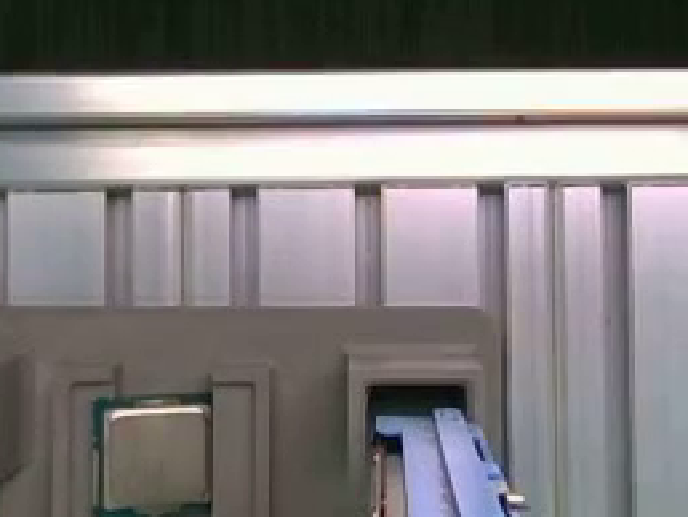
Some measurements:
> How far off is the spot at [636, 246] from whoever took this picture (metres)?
It's 0.337 metres away.
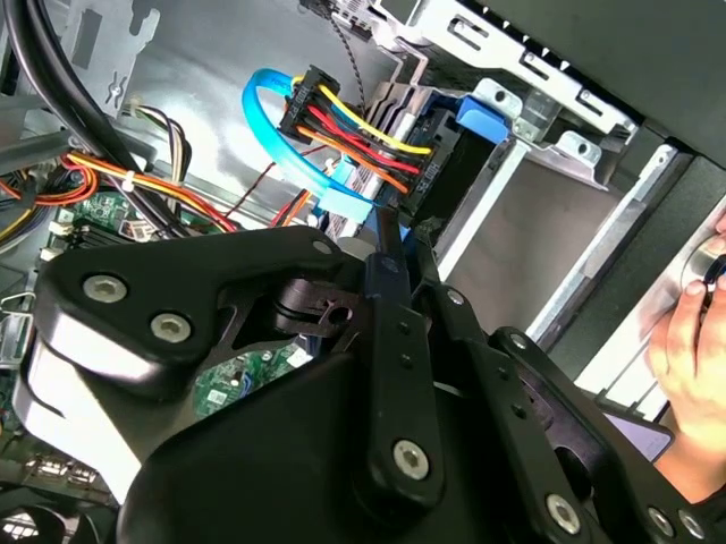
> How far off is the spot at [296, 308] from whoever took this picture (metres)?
It's 0.107 metres away.
